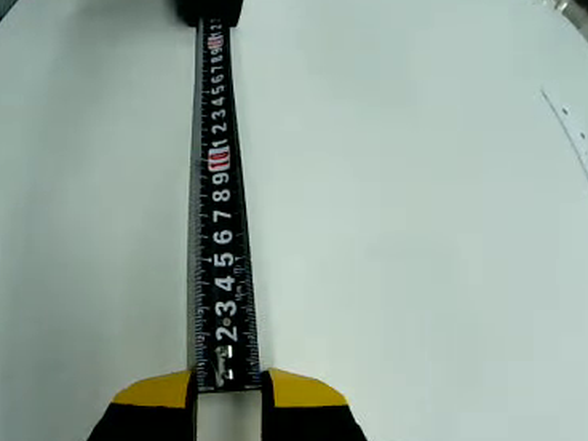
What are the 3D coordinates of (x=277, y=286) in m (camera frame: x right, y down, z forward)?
(-0.007, 0.028, 0.143)

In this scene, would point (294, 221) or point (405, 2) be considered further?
point (405, 2)

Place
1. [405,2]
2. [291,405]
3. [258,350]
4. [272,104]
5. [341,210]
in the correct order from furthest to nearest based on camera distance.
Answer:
[405,2], [272,104], [341,210], [258,350], [291,405]

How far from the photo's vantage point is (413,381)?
0.448 ft

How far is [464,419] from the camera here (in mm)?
132

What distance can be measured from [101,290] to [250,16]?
21.7 centimetres

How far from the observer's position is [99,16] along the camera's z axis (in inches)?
8.01

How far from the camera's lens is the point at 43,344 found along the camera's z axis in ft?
0.358

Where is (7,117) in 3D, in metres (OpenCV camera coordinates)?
(-0.179, -0.066, 0.150)

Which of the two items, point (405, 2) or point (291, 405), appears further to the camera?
point (405, 2)

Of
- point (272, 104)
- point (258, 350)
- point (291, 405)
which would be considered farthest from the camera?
point (272, 104)

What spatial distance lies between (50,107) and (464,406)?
28.5 cm

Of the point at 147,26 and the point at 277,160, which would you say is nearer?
the point at 277,160

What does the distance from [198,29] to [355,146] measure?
0.134 m

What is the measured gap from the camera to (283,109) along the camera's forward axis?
0.185 metres

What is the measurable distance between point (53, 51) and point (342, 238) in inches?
9.36

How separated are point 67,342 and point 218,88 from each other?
5.86 inches

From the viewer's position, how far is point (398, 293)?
0.500ft

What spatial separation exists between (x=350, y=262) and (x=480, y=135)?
0.148 m

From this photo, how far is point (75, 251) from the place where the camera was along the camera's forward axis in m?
0.129

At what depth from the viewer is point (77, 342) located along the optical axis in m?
0.114

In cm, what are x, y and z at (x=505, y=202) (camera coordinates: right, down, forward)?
(14.1, -1.0, 19.2)

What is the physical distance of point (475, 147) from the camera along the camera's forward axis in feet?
0.676
